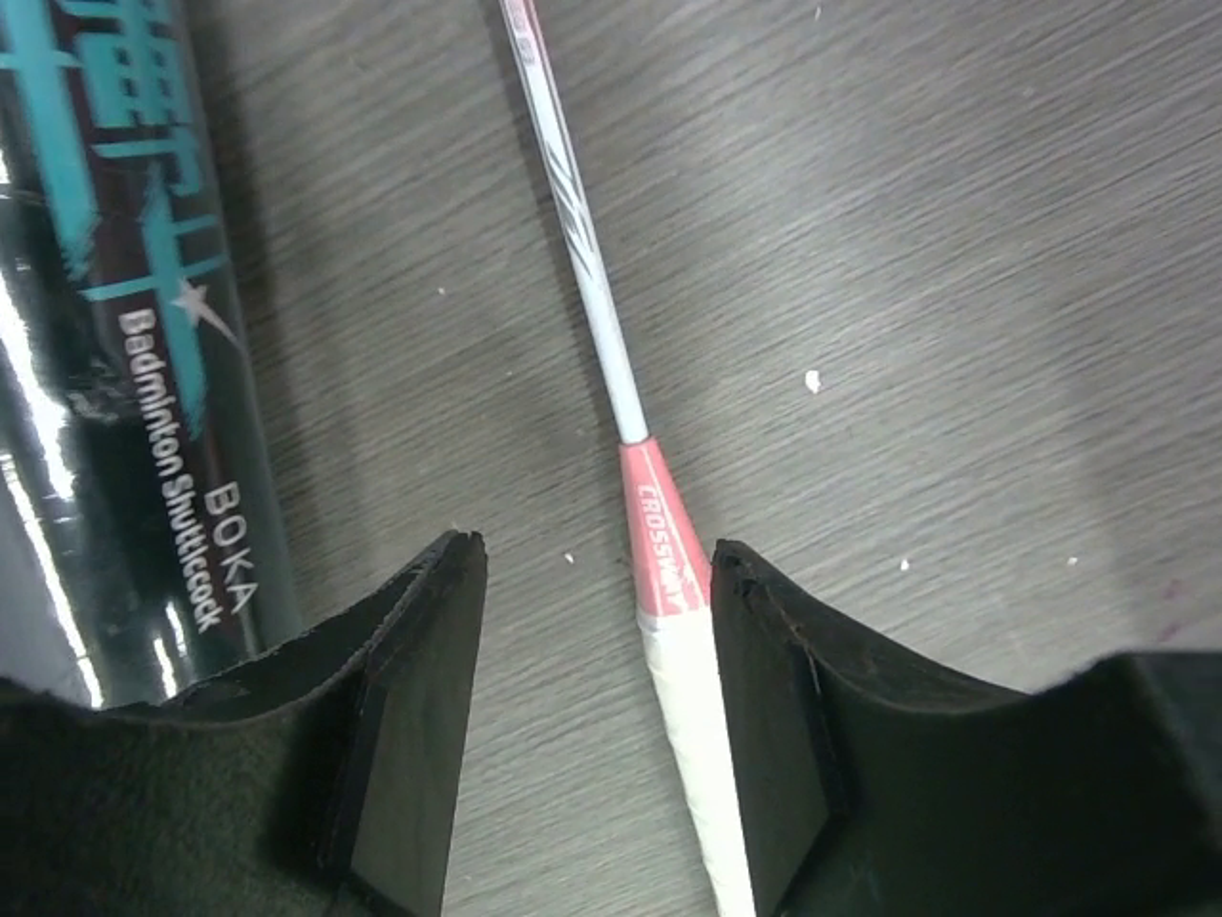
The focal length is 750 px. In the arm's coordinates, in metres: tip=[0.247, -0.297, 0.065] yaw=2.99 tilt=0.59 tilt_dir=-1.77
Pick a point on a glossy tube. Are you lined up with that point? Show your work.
Glossy tube: at (146, 577)
Where the gripper would land: (591, 475)
Error right in the image ≈ -0.086 m
Error up in the image ≈ -0.002 m
Image right, in the arm's axes = (cos(yaw), sin(yaw)) = (cos(2.99), sin(2.99)) = (-0.989, 0.151)
Image up, in the arm's axes = (-sin(yaw), cos(yaw)) = (-0.151, -0.989)
Move = error right × image right + error up × image up = -0.086 × (-0.989, 0.151) + (-0.002) × (-0.151, -0.989) = (0.085, -0.011) m
Target = tip + move = (0.247, -0.297) + (0.085, -0.011) = (0.332, -0.308) m
Distance to move = √(0.085² + (-0.011)²) = 0.086 m
Lined up (within 0.02 m)? 0.086 ≥ 0.02, so no
